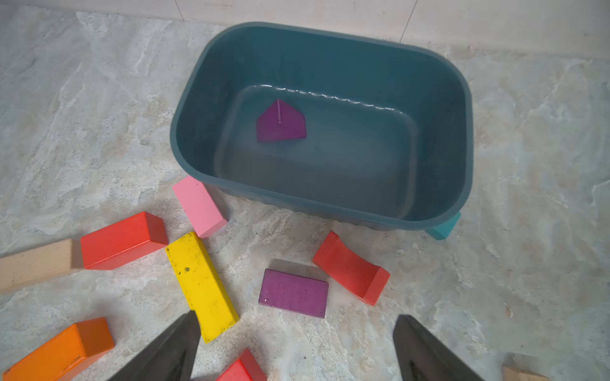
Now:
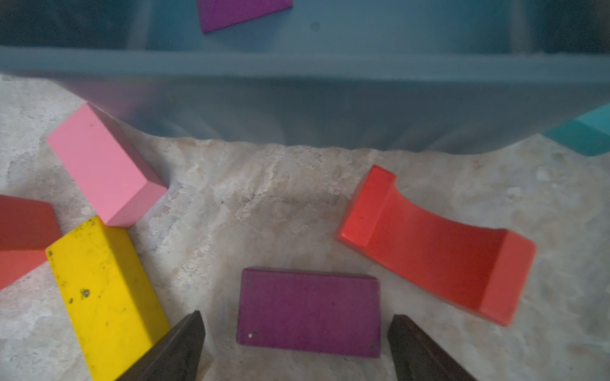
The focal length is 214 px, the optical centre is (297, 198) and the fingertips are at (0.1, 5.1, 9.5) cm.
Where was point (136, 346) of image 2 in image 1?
[214, 295]
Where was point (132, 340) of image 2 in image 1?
[212, 292]
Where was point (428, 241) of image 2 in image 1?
[352, 268]
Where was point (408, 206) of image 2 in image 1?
[347, 251]
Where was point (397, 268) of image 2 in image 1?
[336, 278]
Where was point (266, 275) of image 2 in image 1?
[276, 273]
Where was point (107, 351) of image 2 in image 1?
[199, 297]
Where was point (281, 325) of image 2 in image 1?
[280, 297]
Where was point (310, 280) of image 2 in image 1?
[297, 278]
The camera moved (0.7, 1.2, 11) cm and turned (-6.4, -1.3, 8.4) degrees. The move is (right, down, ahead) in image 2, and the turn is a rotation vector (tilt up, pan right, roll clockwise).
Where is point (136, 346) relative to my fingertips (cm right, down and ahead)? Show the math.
Same point in image 1: (214, 295)
Lens distortion: small
Without the rotation = (214, 295) rotated by (6.4, 1.3, -8.4) degrees = (236, 277)
Shift in x = 236 - 136 = 100 px
Pixels from centre = 236 - 297 = -61 px
Depth = (focal length * move right - pixels from centre * move ahead) / shift = (214 * 0.7 - (-61) * 11) / 100 = (149.8 - (-671)) / 100 = 820.8 / 100 = 8.2 cm
Right of the camera: about -6.2 cm
Down from the camera: about 5.3 cm
From the fingertips = (right, down, depth) - fingertips = (-6.2, 5.3, 8.2) - (0.1, 5.1, 9.5) = (-6.3, 0.2, -1.3) cm
Would closing now pinch that exact spot? no
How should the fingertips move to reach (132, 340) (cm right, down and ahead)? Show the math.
Same point in image 1: (212, 292)
Lens distortion: small
Without the rotation = (212, 292) rotated by (6.4, 1.3, -8.4) degrees = (233, 274)
Shift in x = 233 - 132 = 101 px
Pixels from centre = 233 - 297 = -64 px
Depth = (focal length * move right - pixels from centre * move ahead) / shift = (214 * 0.7 - (-64) * 11) / 101 = (149.8 - (-704)) / 101 = 853.8 / 101 = 8.5 cm
Right of the camera: about -6.5 cm
Down from the camera: about 5.2 cm
From the fingertips = (right, down, depth) - fingertips = (-6.5, 5.2, 8.5) - (0.1, 5.1, 9.5) = (-6.6, 0.1, -1.0) cm
Would closing now pinch that exact spot? no
